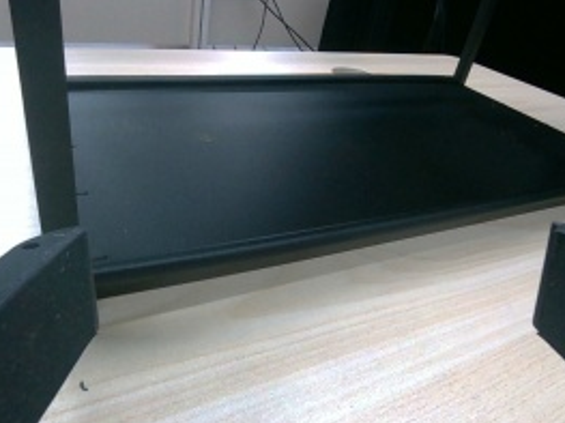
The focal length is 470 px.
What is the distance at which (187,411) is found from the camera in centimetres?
15.9

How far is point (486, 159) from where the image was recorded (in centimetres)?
38.2

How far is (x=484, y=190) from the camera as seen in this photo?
1.083 feet

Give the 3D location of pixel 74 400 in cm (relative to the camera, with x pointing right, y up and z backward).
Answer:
(-7.0, -6.3, -15.5)

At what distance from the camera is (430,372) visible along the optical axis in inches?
7.46

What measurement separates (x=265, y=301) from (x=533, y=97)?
0.542m

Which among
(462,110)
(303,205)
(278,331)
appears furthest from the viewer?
(462,110)

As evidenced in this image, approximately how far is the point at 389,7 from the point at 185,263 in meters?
1.308

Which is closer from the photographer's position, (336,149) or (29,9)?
(29,9)

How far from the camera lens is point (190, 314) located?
0.197m

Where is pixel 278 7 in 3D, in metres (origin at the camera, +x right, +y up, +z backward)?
(-0.014, 0.675, -1.530)

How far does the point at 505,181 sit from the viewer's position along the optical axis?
1.153 ft

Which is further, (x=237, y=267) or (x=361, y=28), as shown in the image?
(x=361, y=28)

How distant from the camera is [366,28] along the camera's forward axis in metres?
1.342

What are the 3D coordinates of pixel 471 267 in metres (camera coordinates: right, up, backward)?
(0.104, -0.031, -0.259)

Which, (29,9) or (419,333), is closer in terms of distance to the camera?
(29,9)

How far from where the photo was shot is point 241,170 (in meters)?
0.300

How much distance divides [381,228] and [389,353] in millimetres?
78

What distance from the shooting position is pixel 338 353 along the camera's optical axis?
0.191 m

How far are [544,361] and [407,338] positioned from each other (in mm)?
60

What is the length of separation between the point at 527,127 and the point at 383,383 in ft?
1.309

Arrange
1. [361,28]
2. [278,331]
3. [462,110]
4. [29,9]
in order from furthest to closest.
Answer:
1. [361,28]
2. [462,110]
3. [278,331]
4. [29,9]

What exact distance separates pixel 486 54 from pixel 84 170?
1.114 m
